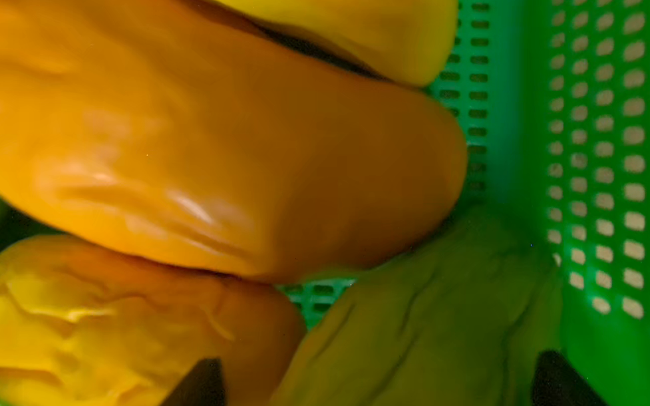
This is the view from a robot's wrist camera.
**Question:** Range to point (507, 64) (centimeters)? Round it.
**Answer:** Maybe 16 centimeters.

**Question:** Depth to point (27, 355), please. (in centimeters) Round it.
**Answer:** Point (27, 355) sits about 12 centimeters away.

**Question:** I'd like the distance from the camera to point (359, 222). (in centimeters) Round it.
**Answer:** It's roughly 12 centimeters from the lens.

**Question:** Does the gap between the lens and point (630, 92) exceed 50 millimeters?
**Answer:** yes

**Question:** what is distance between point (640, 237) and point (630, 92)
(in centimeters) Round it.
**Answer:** Roughly 4 centimeters.

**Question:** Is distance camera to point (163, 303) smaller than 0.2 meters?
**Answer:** yes

